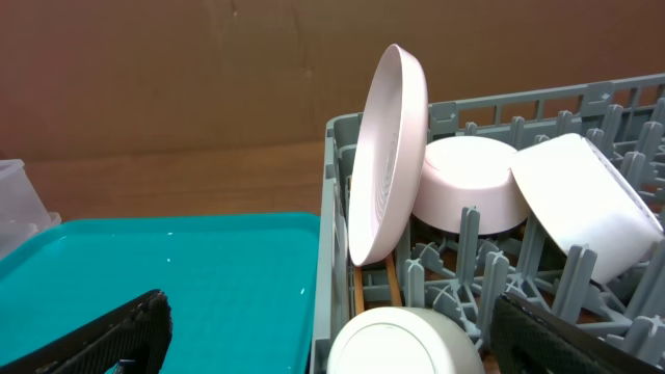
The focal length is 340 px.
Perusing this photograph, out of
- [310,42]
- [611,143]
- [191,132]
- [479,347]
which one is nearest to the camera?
[479,347]

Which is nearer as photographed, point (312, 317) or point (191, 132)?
point (312, 317)

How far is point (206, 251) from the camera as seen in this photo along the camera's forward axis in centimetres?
39.5

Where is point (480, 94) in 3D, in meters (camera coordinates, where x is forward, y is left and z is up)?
(0.549, -0.247, 0.150)

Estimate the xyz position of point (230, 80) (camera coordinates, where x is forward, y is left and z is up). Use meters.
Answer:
(0.598, 0.177, 0.187)

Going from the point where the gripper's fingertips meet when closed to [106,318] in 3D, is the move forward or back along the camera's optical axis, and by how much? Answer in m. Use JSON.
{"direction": "back", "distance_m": 0.021}

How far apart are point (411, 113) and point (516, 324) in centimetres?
15.0

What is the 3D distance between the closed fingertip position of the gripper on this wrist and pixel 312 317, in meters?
0.216

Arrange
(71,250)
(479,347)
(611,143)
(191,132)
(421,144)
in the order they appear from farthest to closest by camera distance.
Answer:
(191,132)
(71,250)
(611,143)
(479,347)
(421,144)

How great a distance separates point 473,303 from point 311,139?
0.434m

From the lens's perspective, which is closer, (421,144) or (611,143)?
(421,144)

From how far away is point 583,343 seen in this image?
64mm

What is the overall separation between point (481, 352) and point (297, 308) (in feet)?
0.504

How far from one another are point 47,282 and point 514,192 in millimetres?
503

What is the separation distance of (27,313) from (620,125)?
27.63 inches

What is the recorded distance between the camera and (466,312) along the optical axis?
0.869 feet

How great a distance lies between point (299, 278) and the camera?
337mm

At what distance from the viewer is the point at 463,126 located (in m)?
0.439

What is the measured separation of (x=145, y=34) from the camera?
22.73 inches

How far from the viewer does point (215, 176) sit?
1.870ft

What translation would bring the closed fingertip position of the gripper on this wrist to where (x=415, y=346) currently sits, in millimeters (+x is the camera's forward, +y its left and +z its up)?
(44, -36, -31)

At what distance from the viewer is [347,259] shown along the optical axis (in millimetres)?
308

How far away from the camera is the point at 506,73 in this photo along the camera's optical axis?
52.7 centimetres

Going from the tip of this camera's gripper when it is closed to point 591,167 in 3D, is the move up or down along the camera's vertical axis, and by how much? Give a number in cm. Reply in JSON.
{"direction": "up", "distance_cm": 4.7}

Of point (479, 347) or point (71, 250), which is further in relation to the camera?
point (71, 250)

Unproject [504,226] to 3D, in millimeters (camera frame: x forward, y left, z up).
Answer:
(276, -144, -34)

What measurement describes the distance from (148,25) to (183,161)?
0.787ft
